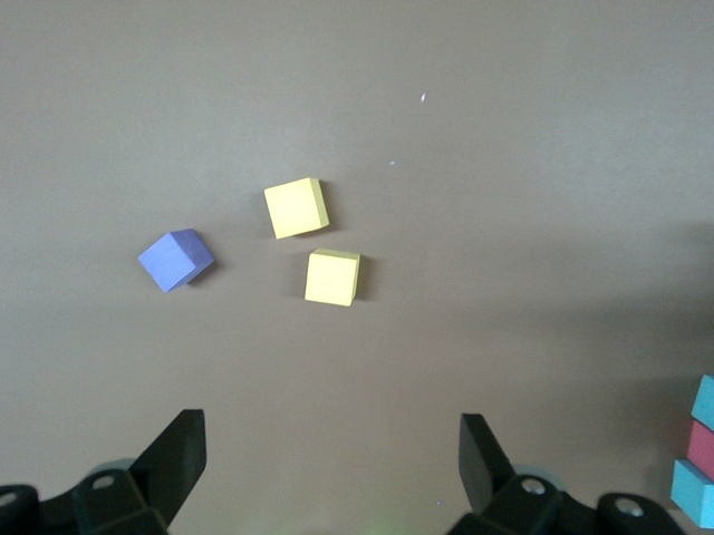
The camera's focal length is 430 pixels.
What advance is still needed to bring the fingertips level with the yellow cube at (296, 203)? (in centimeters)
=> Around 38.6 centimeters
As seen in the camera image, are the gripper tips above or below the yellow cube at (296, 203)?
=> Below
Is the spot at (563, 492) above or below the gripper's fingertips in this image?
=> Below
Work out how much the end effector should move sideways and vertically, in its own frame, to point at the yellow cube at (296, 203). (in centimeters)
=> 7.0 centimeters to the left and 11.5 centimeters up
